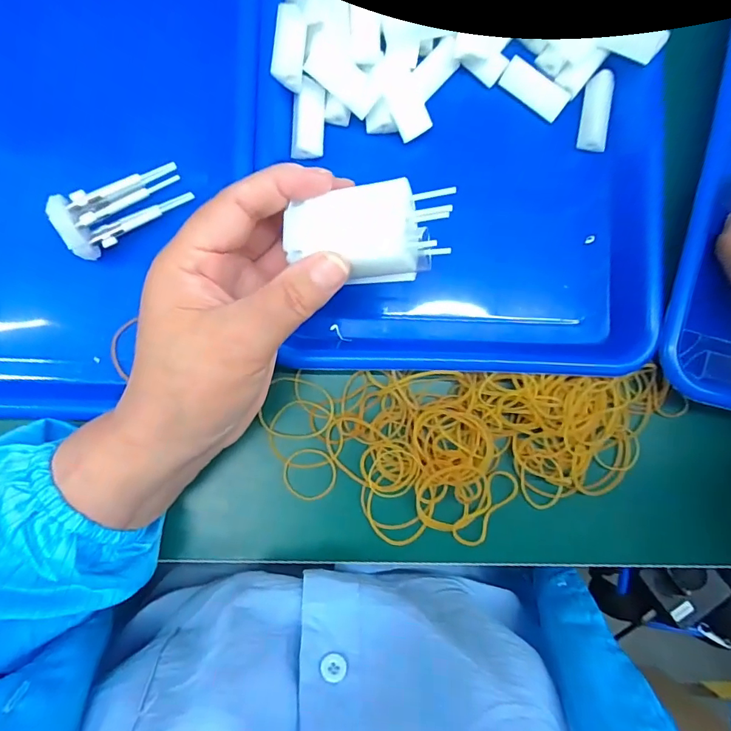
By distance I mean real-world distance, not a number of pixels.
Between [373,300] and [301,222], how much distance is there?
0.106 m

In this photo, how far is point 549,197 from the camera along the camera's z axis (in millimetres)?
309

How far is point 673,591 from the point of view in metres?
0.517

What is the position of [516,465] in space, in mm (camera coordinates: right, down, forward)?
(98, 65, 297)

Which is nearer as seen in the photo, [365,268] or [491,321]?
[365,268]

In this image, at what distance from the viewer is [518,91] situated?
30.4cm

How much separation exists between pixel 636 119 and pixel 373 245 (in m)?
0.219

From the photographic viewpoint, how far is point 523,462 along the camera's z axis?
29.5 cm

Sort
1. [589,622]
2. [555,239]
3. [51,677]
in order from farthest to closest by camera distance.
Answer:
[555,239] → [589,622] → [51,677]

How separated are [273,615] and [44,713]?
0.099 m

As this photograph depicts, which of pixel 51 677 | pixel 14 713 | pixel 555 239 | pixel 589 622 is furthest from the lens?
pixel 555 239

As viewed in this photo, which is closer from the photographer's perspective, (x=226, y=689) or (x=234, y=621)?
(x=226, y=689)

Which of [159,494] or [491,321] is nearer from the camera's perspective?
[159,494]

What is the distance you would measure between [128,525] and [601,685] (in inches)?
9.44

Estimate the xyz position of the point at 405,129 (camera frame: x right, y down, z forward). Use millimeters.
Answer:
(25, -148, 286)

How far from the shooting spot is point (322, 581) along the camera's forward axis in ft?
0.830

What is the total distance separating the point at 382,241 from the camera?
0.194 meters

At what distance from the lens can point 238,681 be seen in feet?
0.656

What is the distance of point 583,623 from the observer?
0.261 meters

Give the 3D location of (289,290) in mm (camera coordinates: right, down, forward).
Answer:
(-31, -31, 190)

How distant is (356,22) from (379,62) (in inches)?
1.09

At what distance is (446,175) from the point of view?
0.308 metres

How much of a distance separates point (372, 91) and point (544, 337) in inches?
7.34
